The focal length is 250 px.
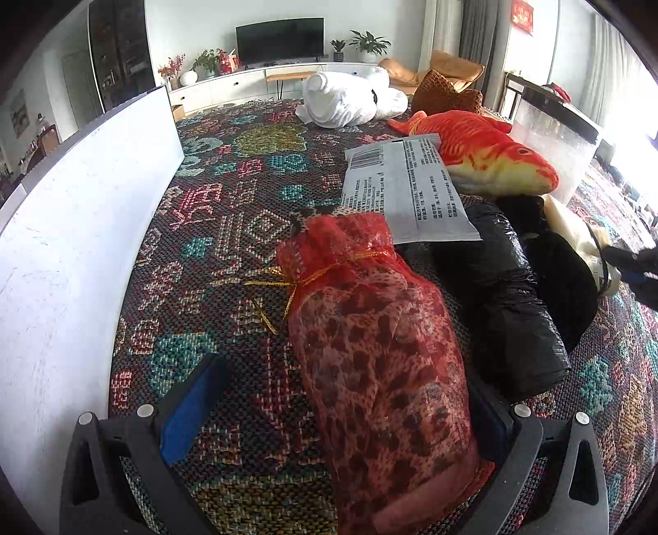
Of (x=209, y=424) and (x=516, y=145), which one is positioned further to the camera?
(x=516, y=145)

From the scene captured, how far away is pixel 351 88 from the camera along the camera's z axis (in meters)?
0.23

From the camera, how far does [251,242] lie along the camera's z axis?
158 mm

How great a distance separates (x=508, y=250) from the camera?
0.340ft

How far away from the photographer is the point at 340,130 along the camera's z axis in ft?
0.90

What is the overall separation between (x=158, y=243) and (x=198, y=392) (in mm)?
134

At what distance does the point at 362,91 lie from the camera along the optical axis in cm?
24.5

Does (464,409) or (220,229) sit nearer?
(464,409)

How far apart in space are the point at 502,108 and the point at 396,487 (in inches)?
112.48

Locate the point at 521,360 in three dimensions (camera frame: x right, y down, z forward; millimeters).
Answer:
(74, 30, 75)

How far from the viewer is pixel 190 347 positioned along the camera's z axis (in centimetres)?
11.6

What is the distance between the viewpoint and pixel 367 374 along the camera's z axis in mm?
73

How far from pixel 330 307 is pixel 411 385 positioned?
3.7 centimetres

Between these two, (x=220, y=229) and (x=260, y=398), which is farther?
(x=220, y=229)

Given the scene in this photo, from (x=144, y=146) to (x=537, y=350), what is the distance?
11.69 inches

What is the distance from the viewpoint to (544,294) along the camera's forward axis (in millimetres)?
95

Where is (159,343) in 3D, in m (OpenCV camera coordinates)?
(-0.097, 0.034, 0.115)

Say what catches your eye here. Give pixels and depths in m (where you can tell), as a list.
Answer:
- white printed mailer (407, 189): 0.141 m
- white board (78, 231)
- red mesh drawstring pouch (370, 350)
- orange plush fish (481, 152): 0.142 m
